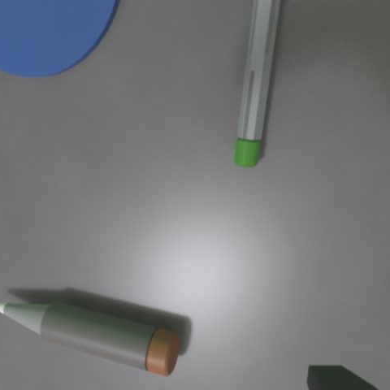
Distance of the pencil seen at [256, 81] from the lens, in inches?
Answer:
Roughly 6.6 inches from the viewpoint.
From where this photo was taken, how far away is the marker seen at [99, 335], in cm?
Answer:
The camera is 20.2 centimeters from the marker seen at [99, 335].
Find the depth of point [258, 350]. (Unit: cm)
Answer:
I'd estimate 20.0 centimeters.
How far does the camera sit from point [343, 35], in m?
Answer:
Close to 0.165 meters.
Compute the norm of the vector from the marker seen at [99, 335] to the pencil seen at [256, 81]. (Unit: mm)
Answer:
About 126 millimeters.
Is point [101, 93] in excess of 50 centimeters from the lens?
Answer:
no
